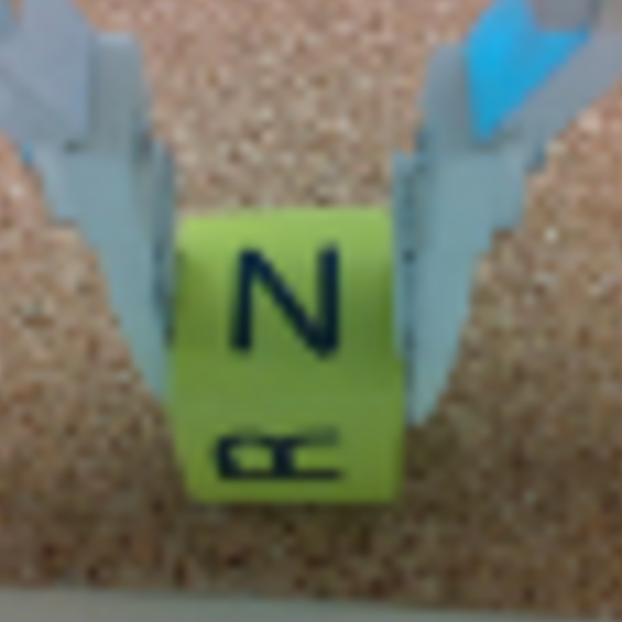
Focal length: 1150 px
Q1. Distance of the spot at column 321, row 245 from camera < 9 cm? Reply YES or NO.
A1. NO

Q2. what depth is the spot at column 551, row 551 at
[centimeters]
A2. Somewhere near 18.4 cm.

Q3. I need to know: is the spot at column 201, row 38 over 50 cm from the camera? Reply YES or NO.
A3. NO

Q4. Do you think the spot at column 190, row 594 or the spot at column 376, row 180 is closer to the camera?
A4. It's the spot at column 190, row 594.

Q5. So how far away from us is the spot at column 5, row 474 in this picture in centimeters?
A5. Looks like 19.9 cm.

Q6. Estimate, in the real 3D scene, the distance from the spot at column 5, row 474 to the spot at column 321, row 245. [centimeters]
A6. Straight line: 6.9 cm.

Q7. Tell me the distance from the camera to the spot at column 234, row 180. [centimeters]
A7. I'd say 23.4 cm.

